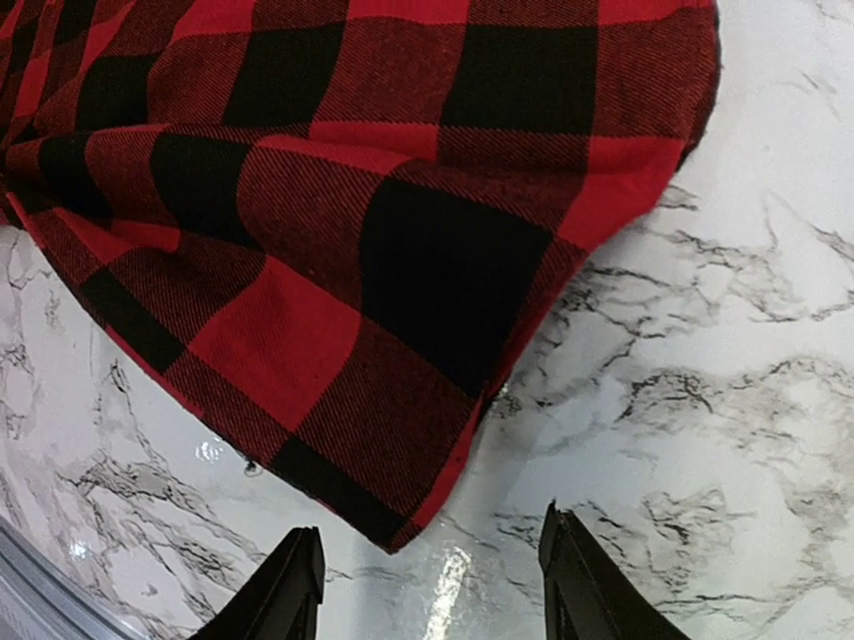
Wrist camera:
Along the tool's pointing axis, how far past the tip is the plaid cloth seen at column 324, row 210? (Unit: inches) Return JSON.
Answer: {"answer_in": 1.6}
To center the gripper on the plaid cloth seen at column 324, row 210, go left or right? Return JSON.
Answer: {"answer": "left"}
